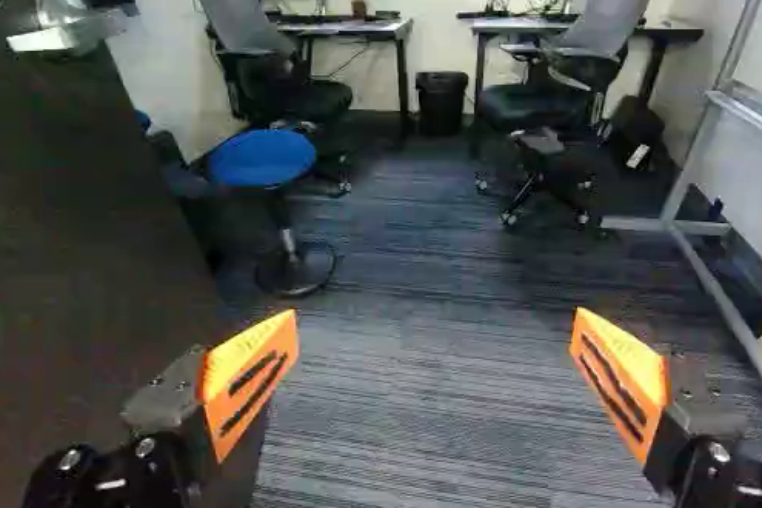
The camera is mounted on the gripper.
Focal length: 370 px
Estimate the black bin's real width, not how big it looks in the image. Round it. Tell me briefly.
For the black bin, the width is 0.3m.
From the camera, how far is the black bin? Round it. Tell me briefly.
The black bin sits 2.5m from the camera.
